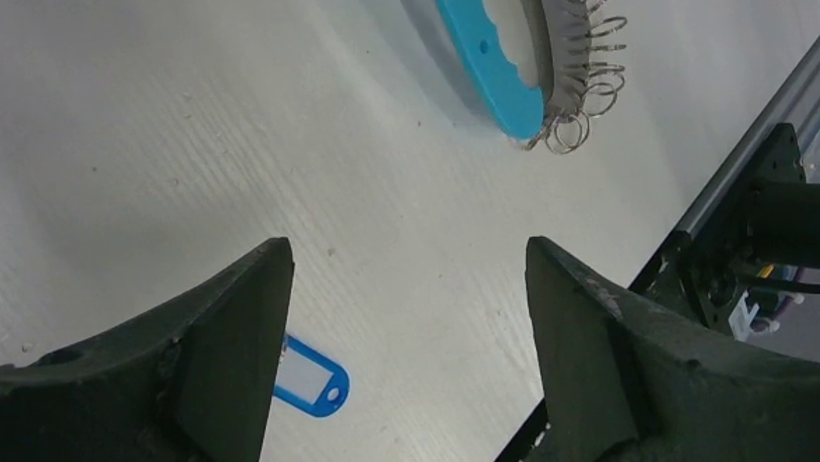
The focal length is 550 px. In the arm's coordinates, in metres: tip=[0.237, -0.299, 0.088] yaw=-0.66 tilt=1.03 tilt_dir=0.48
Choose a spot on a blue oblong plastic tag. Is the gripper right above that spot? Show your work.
Blue oblong plastic tag: at (309, 375)
Where the gripper would land: (293, 230)
Gap right in the picture ≈ 0.008 m
Gap up in the picture ≈ -0.059 m
Picture right, in the arm's axes = (cos(yaw), sin(yaw)) = (cos(-0.66), sin(-0.66)) = (0.790, -0.613)
Picture up, in the arm's axes = (-sin(yaw), cos(yaw)) = (0.613, 0.790)
Move = gap right × picture right + gap up × picture up = 0.008 × (0.790, -0.613) + (-0.059) × (0.613, 0.790) = (-0.030, -0.052) m
Goal = tip + move = (0.237, -0.299) + (-0.030, -0.052) = (0.207, -0.351) m
Length of the move = √((-0.030)² + (-0.052)²) = 0.060 m
Lined up (within 0.02 m)? 0.060 ≥ 0.02, so no
